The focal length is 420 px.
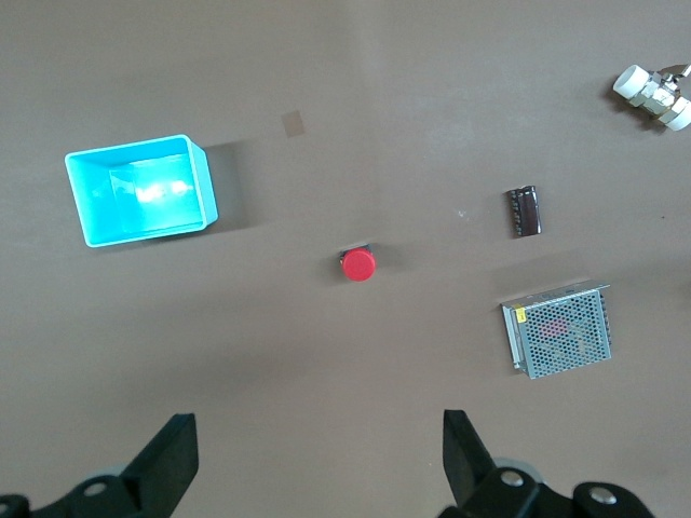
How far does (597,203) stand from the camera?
1.802ft

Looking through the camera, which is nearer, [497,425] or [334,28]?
[334,28]

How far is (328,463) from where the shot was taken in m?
0.605

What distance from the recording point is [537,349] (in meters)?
0.544

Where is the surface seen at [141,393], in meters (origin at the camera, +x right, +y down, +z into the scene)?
(-0.293, 0.183, 0.588)

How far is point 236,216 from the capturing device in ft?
1.808

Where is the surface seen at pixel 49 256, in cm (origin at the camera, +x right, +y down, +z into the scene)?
(-40.3, -1.0, 55.8)

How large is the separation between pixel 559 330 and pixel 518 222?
15.0 centimetres

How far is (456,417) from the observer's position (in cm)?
14.2

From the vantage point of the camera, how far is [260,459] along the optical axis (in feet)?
1.980

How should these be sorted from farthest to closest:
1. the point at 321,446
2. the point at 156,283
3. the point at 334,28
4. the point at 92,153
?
the point at 321,446
the point at 156,283
the point at 334,28
the point at 92,153

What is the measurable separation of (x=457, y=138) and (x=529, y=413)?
0.398 m

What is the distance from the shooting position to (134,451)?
0.600m

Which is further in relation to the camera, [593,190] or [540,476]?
[540,476]

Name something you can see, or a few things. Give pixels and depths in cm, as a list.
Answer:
- power supply (558, 329): 54.1 cm
- cyan box (140, 192): 54.5 cm
- red button (357, 264): 48.9 cm

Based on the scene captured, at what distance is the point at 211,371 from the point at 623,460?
0.609m

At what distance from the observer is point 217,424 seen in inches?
23.42

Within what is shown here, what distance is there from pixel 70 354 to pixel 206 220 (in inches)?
11.65
